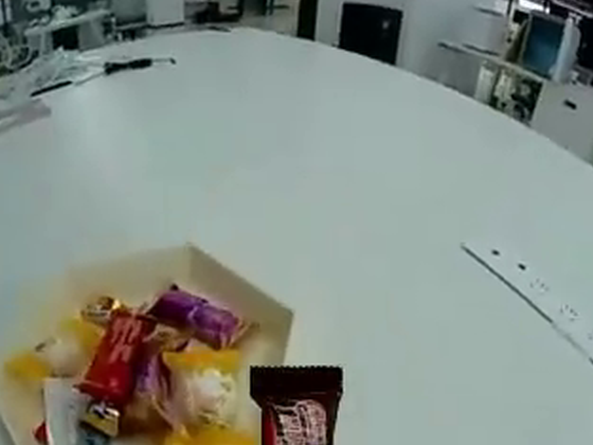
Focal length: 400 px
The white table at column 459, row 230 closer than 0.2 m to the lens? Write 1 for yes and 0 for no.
0
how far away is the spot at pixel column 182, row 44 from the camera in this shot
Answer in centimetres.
136.2 cm
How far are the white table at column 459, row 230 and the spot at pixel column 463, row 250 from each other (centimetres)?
4.0 cm
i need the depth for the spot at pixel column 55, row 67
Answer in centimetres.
98.8 cm
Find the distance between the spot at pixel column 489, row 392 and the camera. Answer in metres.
0.258 m
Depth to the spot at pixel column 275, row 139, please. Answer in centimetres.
59.8 cm
